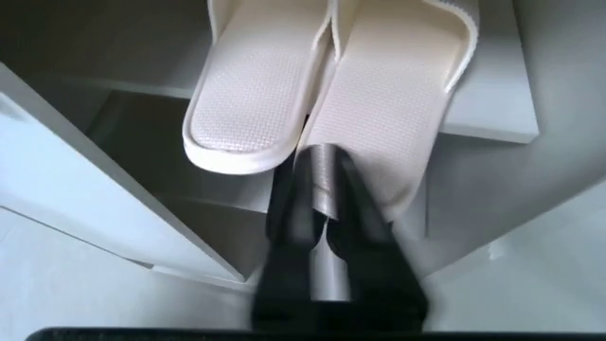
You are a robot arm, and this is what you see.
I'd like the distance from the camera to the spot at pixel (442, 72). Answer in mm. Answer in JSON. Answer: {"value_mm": 187}
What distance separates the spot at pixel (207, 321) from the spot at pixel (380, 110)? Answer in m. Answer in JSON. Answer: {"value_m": 0.625}
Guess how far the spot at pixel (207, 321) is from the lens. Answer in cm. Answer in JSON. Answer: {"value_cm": 63.8}
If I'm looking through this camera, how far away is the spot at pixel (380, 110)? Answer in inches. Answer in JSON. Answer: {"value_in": 6.9}
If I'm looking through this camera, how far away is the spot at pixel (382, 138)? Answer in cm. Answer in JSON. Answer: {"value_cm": 17.2}
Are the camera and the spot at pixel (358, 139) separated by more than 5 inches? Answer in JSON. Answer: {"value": true}
